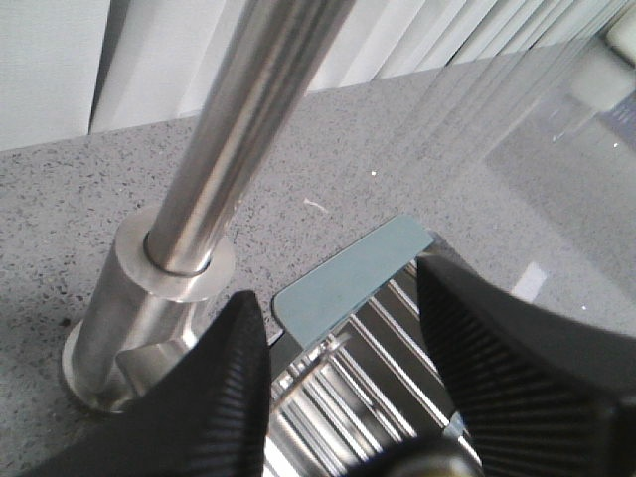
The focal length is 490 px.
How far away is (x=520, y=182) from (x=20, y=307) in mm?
529

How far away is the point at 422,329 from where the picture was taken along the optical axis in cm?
11.9

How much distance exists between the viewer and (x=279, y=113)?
0.128 metres

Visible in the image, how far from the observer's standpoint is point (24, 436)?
195 millimetres

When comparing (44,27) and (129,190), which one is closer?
(44,27)

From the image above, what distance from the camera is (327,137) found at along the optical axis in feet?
1.452

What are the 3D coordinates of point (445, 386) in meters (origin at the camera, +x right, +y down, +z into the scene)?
(0.030, 0.037, 0.107)

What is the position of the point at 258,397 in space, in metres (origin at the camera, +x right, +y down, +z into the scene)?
(-0.011, 0.040, 0.108)

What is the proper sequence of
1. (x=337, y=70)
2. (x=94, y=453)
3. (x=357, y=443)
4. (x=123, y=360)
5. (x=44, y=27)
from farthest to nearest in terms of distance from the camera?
(x=337, y=70) > (x=357, y=443) > (x=44, y=27) > (x=123, y=360) > (x=94, y=453)

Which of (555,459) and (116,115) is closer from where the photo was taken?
(555,459)

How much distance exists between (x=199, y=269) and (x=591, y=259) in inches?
19.47

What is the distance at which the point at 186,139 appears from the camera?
13.46 inches

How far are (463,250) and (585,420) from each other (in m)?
0.388

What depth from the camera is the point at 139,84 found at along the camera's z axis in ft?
0.949

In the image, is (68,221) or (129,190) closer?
(68,221)

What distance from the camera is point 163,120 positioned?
1.106 feet

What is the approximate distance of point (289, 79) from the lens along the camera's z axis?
122mm

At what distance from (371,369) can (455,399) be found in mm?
220

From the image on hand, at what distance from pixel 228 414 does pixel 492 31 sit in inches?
30.10

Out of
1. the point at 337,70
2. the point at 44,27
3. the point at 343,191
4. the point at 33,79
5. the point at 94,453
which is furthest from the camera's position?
the point at 337,70

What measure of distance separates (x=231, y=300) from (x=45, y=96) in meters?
0.195

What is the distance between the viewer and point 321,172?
1.335ft

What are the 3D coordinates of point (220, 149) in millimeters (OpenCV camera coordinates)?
(-26, -19, 141)
